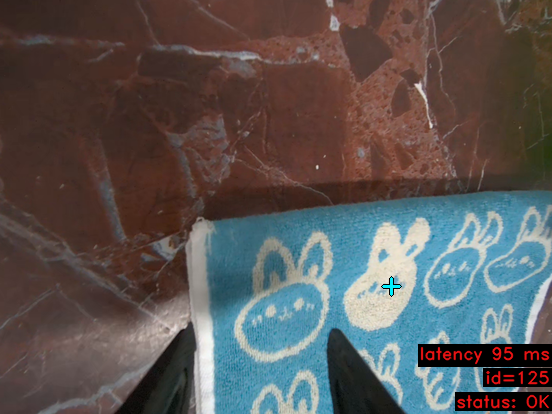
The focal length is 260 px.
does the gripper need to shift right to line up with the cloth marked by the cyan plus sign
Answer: Yes.
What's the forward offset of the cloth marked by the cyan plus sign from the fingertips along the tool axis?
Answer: 4.9 cm.
